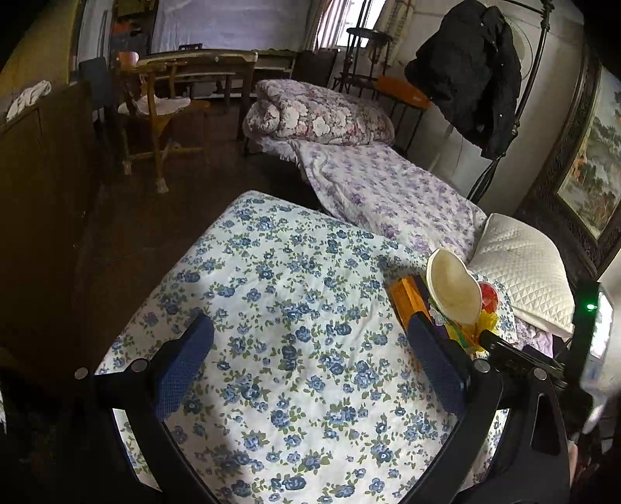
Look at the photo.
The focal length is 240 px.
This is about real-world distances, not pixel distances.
Based on this photo, what's the distance between the point at x=417, y=214 and the point at x=231, y=153? -> They're about 130.7 cm apart.
how far away is the point at x=391, y=330 from the camera in this shot -> Estimated at 23.7 cm.
Guess how far the point at x=231, y=153 is from the lens. -> I'd say 152.5 cm.
What depth would a depth sensor at the camera report for the point at x=391, y=94? -> That's 128.2 cm.
What is the distance between the camera and the point at x=460, y=74? -> Estimated at 57.8 cm.
Hey, which is nearer the camera, the point at x=190, y=245 or the point at x=421, y=161? -> The point at x=190, y=245 is in front.
The point at x=417, y=214 — depth? -> 80.0 cm.
